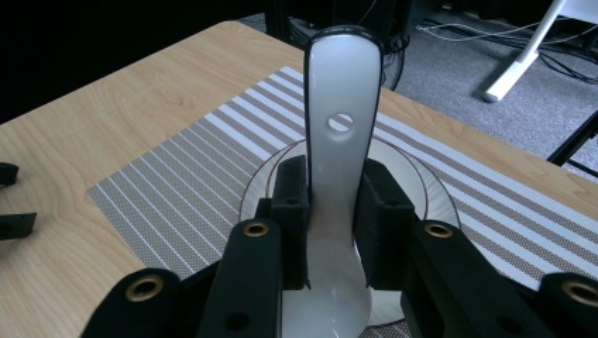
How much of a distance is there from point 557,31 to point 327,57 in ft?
7.225

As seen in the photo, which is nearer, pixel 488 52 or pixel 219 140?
pixel 219 140

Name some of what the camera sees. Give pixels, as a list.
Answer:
- white spoon (342, 120)
- plate (430, 193)

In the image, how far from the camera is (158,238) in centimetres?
28.0

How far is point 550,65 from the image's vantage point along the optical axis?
1.477 m

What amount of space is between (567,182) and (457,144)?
0.108m

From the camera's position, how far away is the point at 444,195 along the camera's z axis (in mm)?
264

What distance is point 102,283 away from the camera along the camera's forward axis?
255 millimetres

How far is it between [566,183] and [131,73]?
558mm

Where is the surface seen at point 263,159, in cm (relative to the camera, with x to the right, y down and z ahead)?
(-3.9, -1.0, 33.7)

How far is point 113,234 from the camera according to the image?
285 millimetres

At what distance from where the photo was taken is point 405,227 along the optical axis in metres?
0.075

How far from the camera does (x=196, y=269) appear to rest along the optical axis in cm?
26.1

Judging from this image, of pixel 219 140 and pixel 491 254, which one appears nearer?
pixel 491 254

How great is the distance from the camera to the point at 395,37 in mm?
1557

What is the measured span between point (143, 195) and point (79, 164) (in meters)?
0.097

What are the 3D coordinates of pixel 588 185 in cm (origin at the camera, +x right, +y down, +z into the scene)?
(29.0, 1.7, 30.5)

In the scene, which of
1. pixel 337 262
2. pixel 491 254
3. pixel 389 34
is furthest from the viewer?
pixel 389 34
